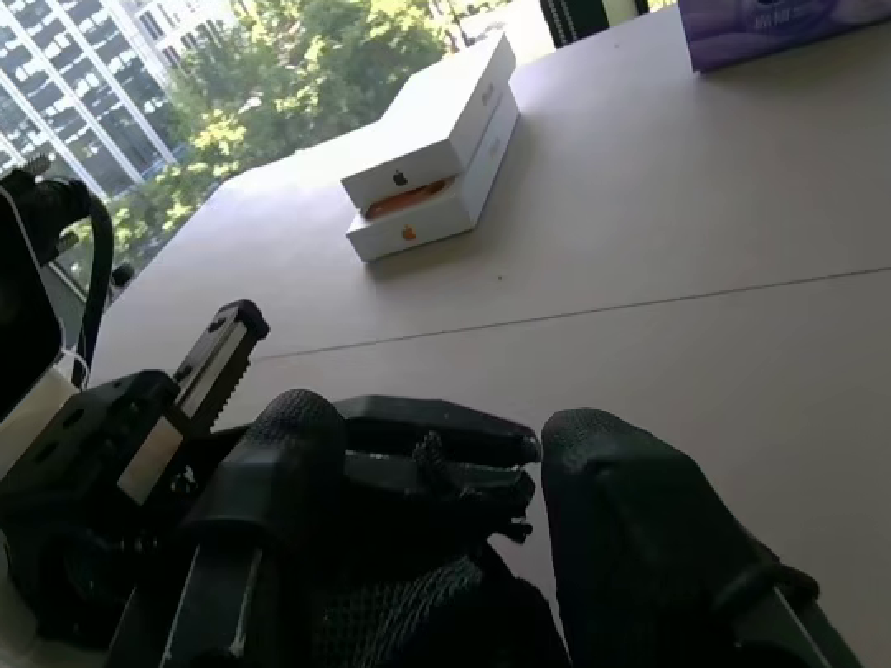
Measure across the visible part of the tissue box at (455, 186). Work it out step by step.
Physical size ~ 13.4 cm
Edge pixels: (369, 260), (509, 141)
Apparent size = sqrt((509 - 369)**2 + (260 - 141)**2) = 184 px
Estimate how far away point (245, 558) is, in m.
0.065
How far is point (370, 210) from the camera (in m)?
0.447
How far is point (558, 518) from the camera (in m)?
0.087
